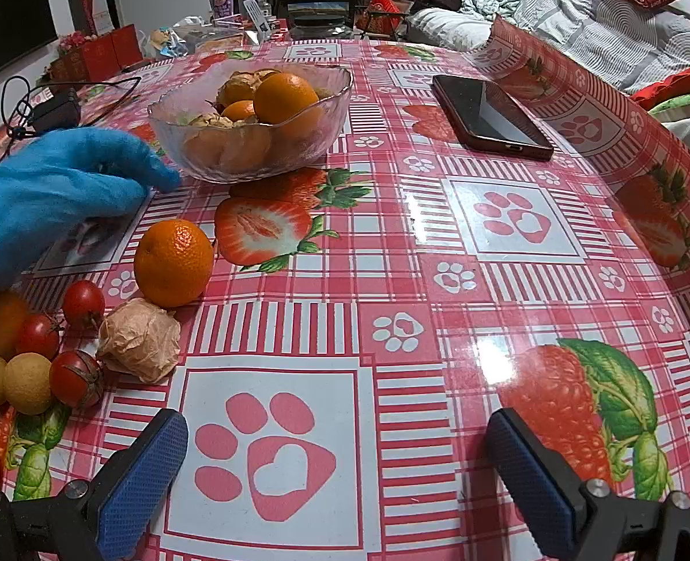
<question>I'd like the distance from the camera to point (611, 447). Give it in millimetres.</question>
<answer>Close to 99 mm.</answer>
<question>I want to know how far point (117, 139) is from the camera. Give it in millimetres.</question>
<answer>Looks like 154 mm.</answer>
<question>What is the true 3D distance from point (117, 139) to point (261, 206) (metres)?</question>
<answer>roughly 0.093 m</answer>
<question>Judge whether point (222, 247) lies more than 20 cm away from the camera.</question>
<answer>No</answer>
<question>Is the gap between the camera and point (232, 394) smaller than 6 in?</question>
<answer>Yes</answer>
